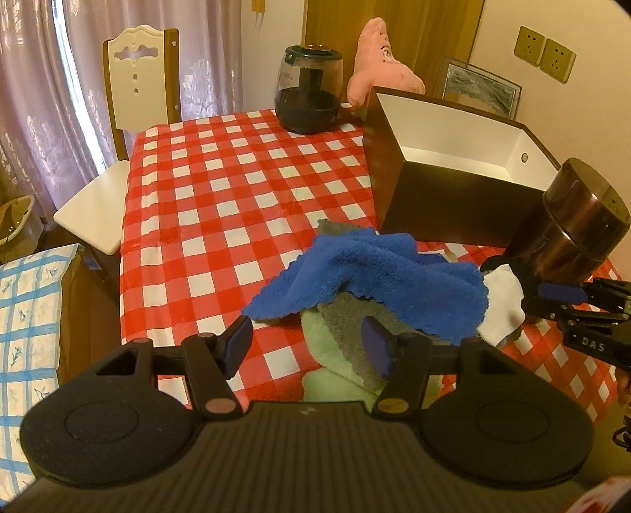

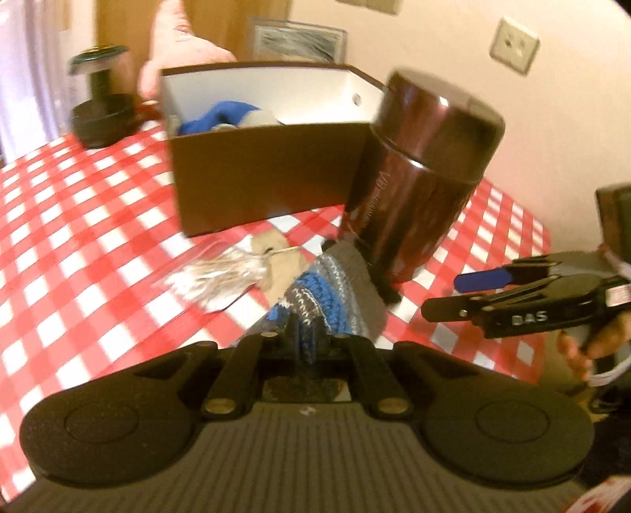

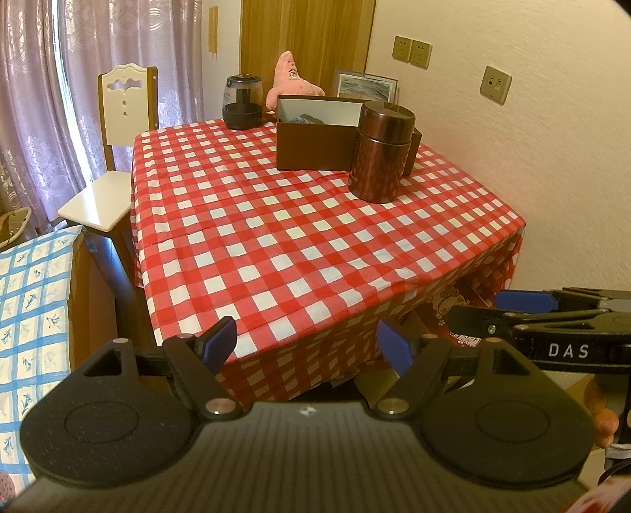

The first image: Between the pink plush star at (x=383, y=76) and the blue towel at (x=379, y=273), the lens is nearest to the blue towel.
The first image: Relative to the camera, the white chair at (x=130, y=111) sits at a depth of 83.7 cm.
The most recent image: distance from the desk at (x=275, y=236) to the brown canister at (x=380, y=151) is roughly 25.6 cm
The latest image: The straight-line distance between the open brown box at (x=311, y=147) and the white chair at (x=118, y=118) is 106.2 cm.
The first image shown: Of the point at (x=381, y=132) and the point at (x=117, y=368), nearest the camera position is the point at (x=117, y=368).
